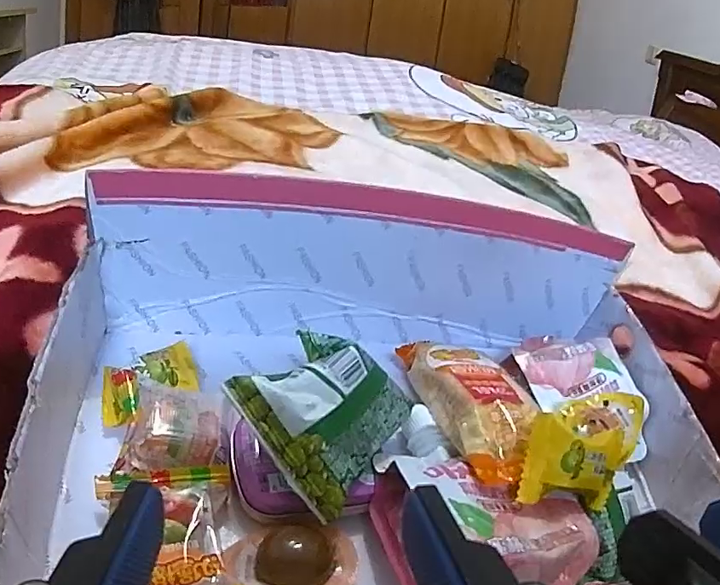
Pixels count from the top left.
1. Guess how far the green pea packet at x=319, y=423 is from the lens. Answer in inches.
Close to 6.6in.
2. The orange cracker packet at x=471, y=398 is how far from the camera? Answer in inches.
Maybe 8.0in.
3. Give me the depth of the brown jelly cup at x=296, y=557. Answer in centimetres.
It's roughly 15.8cm from the lens.
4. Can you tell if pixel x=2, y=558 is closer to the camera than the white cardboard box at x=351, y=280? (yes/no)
Yes.
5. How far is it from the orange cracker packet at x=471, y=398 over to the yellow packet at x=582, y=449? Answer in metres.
0.051m or so.
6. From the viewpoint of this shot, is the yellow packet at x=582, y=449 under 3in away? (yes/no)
No.
